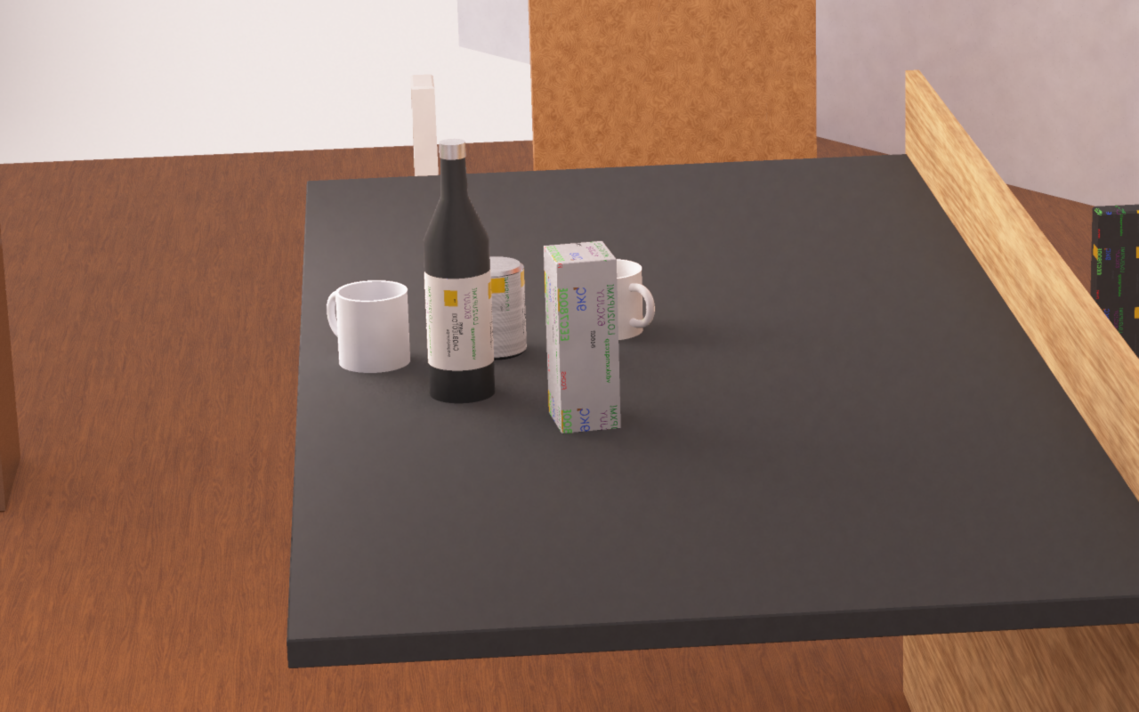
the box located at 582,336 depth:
3.55 m
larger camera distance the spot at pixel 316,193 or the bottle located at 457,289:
the spot at pixel 316,193
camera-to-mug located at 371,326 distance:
3.79 m
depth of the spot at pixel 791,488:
3.40 m
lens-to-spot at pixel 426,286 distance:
3.67 m
